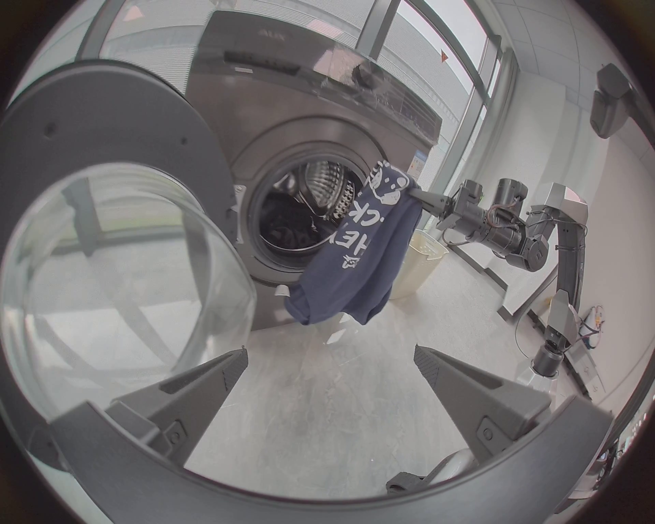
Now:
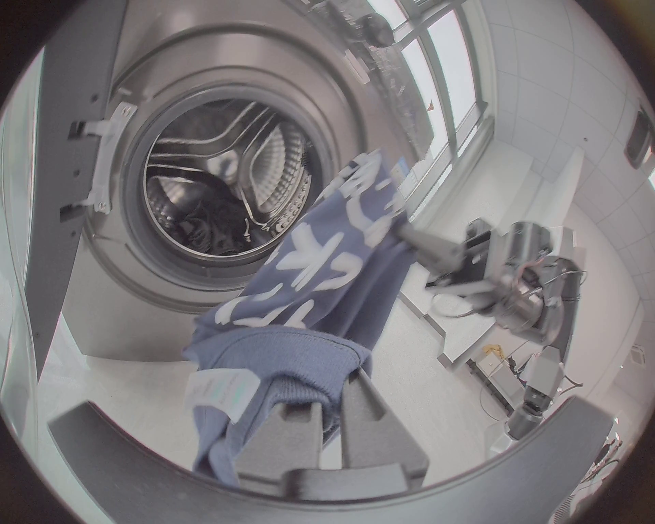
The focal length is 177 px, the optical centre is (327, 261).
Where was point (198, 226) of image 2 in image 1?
[285, 232]
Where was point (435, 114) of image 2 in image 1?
[450, 62]
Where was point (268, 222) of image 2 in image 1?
[327, 213]
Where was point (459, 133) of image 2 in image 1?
[482, 73]
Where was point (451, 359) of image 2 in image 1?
[511, 312]
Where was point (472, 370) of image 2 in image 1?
[535, 324]
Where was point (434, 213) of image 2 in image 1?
[478, 161]
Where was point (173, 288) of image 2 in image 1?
[284, 275]
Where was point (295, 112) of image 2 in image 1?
[335, 158]
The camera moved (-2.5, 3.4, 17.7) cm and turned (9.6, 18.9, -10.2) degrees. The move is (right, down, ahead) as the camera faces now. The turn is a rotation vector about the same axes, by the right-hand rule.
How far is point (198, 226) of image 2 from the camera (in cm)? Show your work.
In image 1: (285, 232)
Lens distortion: too large to triangulate
Depth ≈ 34.6 cm
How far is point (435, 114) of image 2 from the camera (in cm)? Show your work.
In image 1: (450, 62)
Lens distortion: too large to triangulate
Depth ≈ 121.6 cm
